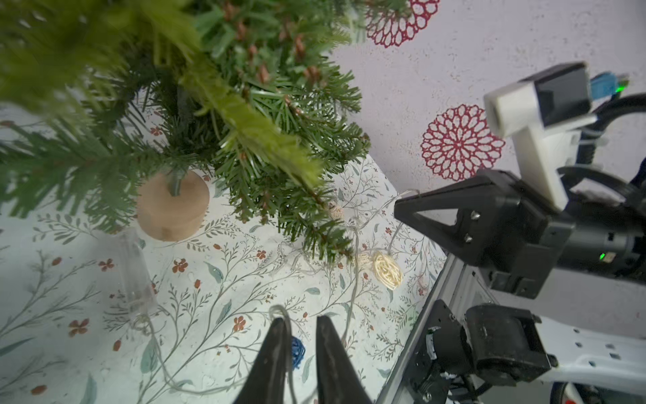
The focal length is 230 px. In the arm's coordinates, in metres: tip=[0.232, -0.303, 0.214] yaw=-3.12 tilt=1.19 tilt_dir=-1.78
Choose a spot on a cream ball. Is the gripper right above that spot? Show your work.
Cream ball: at (387, 271)
Going straight down, the gripper lands at: (211, 364)
Error right in the image ~ 0.288 m
Error up in the image ~ 0.145 m
Image right, in the arm's axes = (cos(yaw), sin(yaw)) = (cos(-3.12), sin(-3.12)) = (-1.000, -0.022)
Image up, in the arm's axes = (-sin(yaw), cos(yaw)) = (0.022, -1.000)
Move = error right * image right + error up * image up = 0.288 * (-1.000, -0.022) + 0.145 * (0.022, -1.000) = (-0.285, -0.151) m
New position = tip + move = (0.232, -0.303) + (-0.285, -0.151) = (-0.053, -0.454) m
Distance to move = sqrt((-0.285)**2 + (-0.151)**2) = 0.323 m
Lined up (within 0.02 m)? 0.323 >= 0.02, so no
